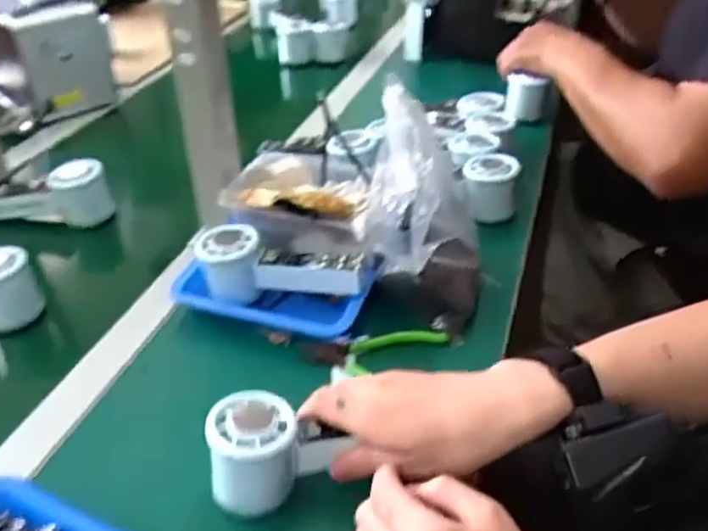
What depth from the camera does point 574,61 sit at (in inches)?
31.74

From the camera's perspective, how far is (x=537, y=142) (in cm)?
90.6

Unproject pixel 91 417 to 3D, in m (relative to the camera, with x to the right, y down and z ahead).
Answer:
(-0.212, 0.123, 0.508)

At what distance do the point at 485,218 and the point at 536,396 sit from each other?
31.5 centimetres

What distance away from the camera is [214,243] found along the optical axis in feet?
1.847

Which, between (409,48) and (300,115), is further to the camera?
(300,115)

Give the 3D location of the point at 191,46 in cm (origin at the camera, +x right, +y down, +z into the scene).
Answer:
(-14.6, -19.7, 56.5)

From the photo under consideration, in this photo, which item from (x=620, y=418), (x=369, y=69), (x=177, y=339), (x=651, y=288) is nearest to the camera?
(x=620, y=418)

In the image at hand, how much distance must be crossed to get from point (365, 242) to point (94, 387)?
266mm

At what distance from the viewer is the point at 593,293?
894 mm

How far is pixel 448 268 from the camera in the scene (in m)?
0.566

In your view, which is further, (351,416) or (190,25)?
(190,25)

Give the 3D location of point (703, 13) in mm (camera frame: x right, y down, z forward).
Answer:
(399, -287, 743)

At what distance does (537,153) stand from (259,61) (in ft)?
2.466

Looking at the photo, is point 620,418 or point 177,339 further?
point 177,339

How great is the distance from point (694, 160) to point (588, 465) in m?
0.417

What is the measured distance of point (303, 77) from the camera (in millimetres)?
1127

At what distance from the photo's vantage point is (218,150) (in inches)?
30.61

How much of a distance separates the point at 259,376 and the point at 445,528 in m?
0.224

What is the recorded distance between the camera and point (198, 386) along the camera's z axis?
0.523 m

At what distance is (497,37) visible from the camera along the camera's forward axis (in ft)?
4.055

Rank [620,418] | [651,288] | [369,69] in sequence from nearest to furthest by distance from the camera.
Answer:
[620,418], [651,288], [369,69]

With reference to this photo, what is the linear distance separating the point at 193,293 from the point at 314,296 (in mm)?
112
